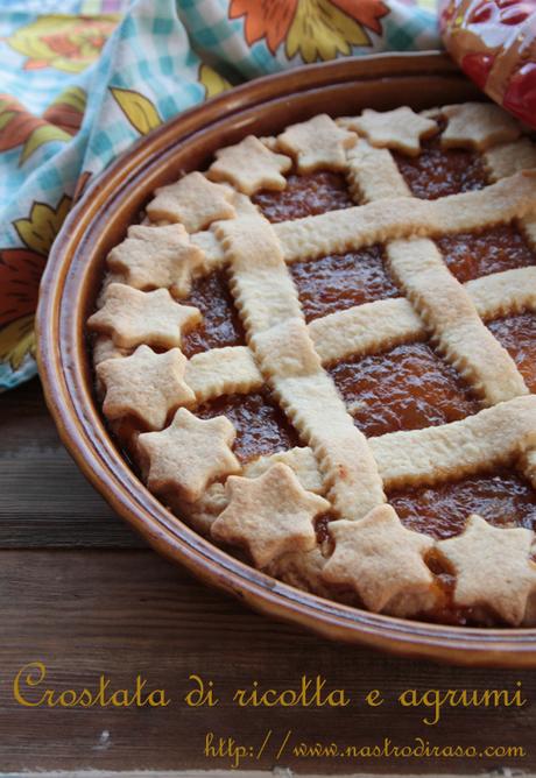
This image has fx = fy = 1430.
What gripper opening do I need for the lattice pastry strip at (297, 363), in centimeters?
Looks like 2.5 centimeters.

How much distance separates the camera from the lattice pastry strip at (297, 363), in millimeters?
About 635 millimeters.

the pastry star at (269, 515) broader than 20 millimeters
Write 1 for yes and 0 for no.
1

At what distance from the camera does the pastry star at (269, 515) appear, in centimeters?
Looks like 58.1 centimeters.

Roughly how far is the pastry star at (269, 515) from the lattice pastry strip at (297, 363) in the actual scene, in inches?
Somewhere around 3.3 inches.

